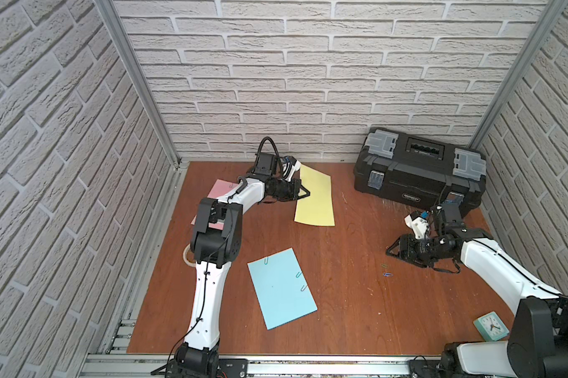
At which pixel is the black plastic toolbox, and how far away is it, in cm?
(381, 149), 102.5 cm
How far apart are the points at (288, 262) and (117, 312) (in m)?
0.52
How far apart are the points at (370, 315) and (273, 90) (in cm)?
77.6
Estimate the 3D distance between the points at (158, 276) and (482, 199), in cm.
104.3
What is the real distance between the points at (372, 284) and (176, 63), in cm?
91.6
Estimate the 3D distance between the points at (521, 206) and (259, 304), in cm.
85.7
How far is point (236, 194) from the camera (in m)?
0.71
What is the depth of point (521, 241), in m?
0.94
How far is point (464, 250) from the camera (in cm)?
61.5
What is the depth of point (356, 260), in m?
0.97
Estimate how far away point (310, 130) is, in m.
1.16
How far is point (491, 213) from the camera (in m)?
1.11
